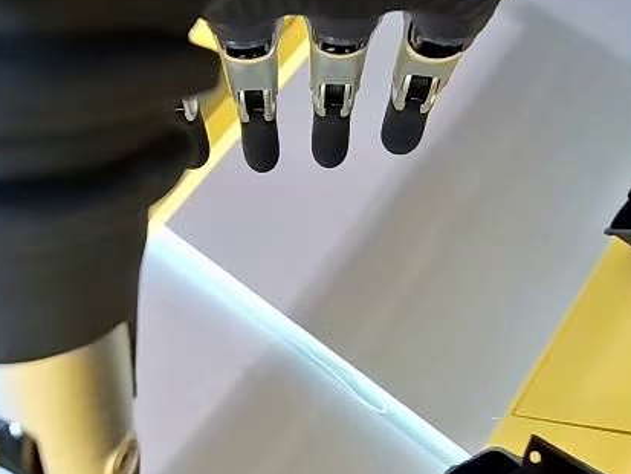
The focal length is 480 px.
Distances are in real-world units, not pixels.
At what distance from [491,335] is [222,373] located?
0.404m

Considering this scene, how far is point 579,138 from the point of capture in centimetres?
81.5

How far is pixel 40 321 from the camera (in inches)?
2.49

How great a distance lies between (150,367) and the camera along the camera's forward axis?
2.291 ft

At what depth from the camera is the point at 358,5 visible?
79 millimetres

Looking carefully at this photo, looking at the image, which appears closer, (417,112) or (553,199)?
(417,112)

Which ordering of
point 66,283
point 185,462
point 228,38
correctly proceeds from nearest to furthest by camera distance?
point 66,283
point 228,38
point 185,462

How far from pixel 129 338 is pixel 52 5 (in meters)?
0.048

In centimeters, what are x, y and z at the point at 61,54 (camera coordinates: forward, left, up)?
(4.9, 2.5, 1.8)

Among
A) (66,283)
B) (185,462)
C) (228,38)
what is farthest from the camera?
(185,462)

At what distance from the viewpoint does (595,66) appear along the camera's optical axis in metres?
0.851

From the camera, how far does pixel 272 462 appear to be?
0.669 metres

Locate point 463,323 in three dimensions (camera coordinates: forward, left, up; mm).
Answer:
(730, -224, -131)

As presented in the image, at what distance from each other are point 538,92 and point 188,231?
63.4 cm

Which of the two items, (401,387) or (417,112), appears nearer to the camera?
(417,112)

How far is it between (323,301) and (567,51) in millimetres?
616

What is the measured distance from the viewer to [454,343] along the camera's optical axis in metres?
0.721

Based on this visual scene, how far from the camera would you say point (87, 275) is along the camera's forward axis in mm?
63

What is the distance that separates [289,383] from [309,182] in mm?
316

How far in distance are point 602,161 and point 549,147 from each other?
0.088 m

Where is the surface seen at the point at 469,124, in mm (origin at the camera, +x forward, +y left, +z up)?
(818, -259, 189)

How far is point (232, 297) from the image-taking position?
2.392 ft

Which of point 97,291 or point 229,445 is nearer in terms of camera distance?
point 97,291
